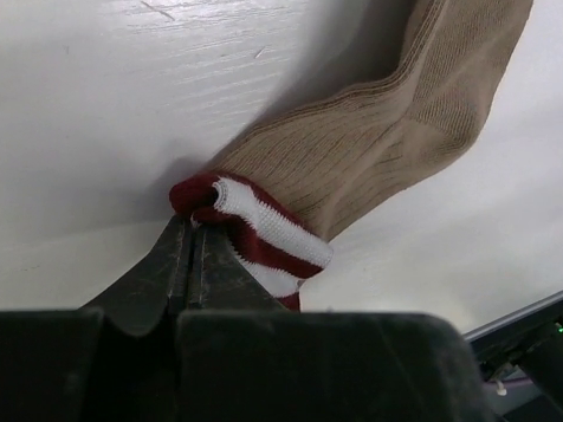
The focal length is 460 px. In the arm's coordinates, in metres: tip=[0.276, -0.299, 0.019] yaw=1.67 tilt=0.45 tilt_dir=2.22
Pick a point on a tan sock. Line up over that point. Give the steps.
Tan sock: pixel (336, 156)
Spot straight below the gripper: (189, 212)
Gap right in the picture ≈ 0.051 m
Gap up in the picture ≈ 0.013 m
Picture right, in the arm's axes = (cos(yaw), sin(yaw)) = (cos(1.67), sin(1.67)) = (-0.099, 0.995)
Picture up, in the arm's axes = (-sin(yaw), cos(yaw)) = (-0.995, -0.099)
Move = gap right × picture right + gap up × picture up = 0.051 × (-0.099, 0.995) + 0.013 × (-0.995, -0.099) = (-0.018, 0.049) m
Target = tip + move = (0.276, -0.299) + (-0.018, 0.049) = (0.258, -0.250) m
Length of the move = √((-0.018)² + 0.049²) = 0.052 m
Lined up already (within 0.02 m)? 0.052 ≥ 0.02, so no
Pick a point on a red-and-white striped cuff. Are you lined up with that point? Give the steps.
Red-and-white striped cuff: pixel (273, 245)
Spot straight below the gripper: (189, 212)
Gap right in the picture ≈ 0.025 m
Gap up in the picture ≈ -0.013 m
Picture right, in the arm's axes = (cos(yaw), sin(yaw)) = (cos(1.67), sin(1.67)) = (-0.099, 0.995)
Picture up, in the arm's axes = (-sin(yaw), cos(yaw)) = (-0.995, -0.099)
Move = gap right × picture right + gap up × picture up = 0.025 × (-0.099, 0.995) + (-0.013) × (-0.995, -0.099) = (0.010, 0.026) m
Target = tip + move = (0.276, -0.299) + (0.010, 0.026) = (0.286, -0.273) m
Length of the move = √(0.010² + 0.026²) = 0.028 m
Lined up (within 0.02 m)? 0.028 ≥ 0.02, so no
